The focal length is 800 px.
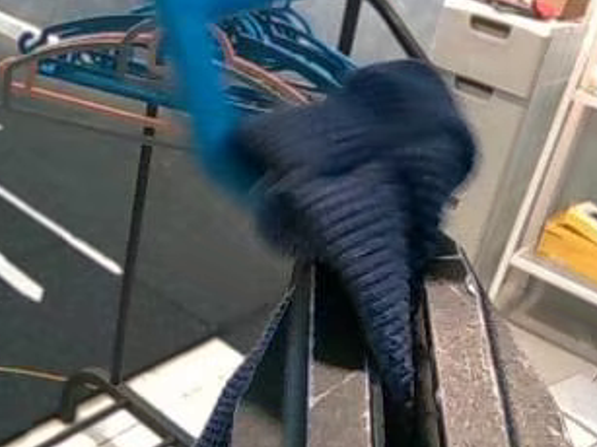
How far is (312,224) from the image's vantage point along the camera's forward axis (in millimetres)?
82

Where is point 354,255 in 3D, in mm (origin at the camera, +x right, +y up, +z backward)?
(6, -3, -79)

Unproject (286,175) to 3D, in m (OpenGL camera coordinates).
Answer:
(-0.001, 0.005, -0.086)

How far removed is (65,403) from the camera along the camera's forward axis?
1.184 metres

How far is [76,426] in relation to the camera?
1.188 m

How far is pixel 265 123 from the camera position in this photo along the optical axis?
3.58 inches

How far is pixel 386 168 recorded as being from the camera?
85 mm

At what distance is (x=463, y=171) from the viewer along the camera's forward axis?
0.090 metres

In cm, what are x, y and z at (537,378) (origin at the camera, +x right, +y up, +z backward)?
(2.3, -1.4, -7.6)

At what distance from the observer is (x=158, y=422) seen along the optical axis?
3.563 ft

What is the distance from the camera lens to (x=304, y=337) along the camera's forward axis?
7.6 centimetres

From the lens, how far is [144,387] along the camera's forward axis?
4.336 feet
